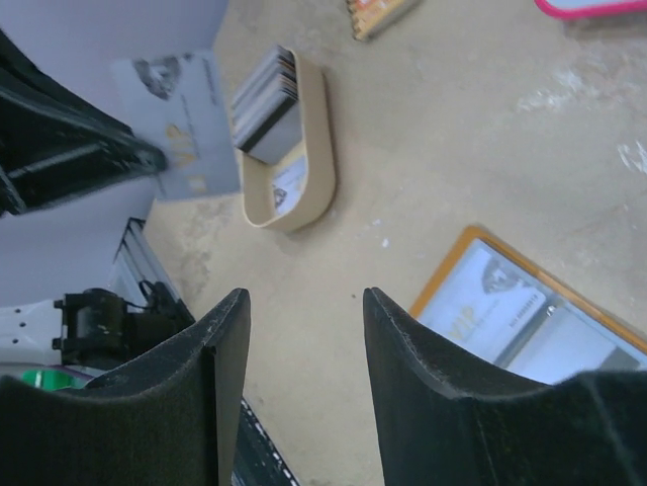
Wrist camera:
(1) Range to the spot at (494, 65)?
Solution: approximately 32.9 cm
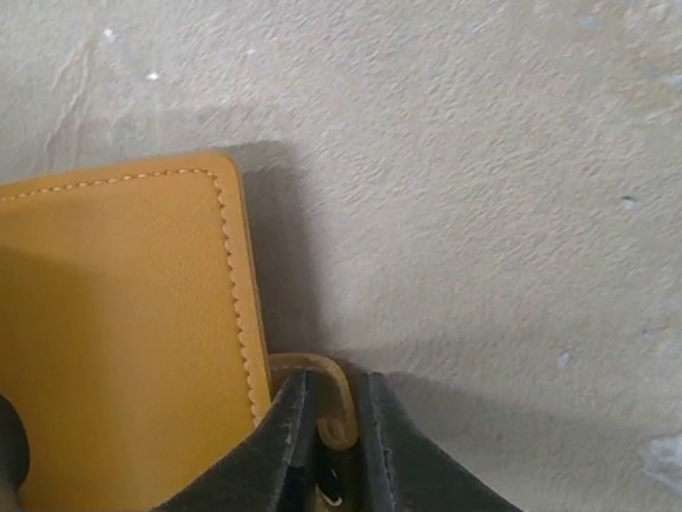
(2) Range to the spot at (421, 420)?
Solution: approximately 14.9 cm
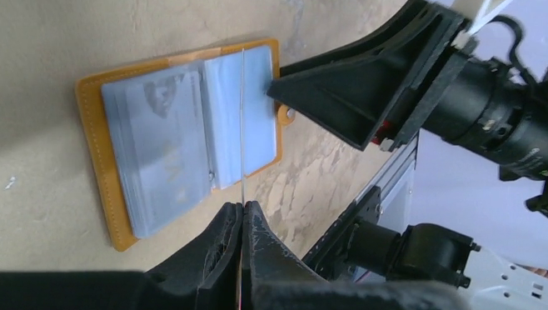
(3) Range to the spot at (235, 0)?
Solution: approximately 24.3 cm
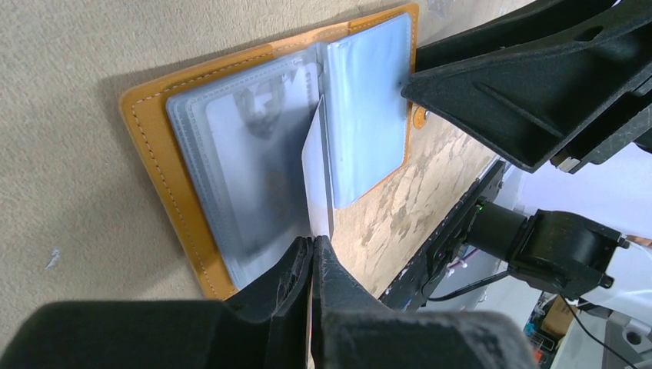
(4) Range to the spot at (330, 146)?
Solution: approximately 16.4 cm
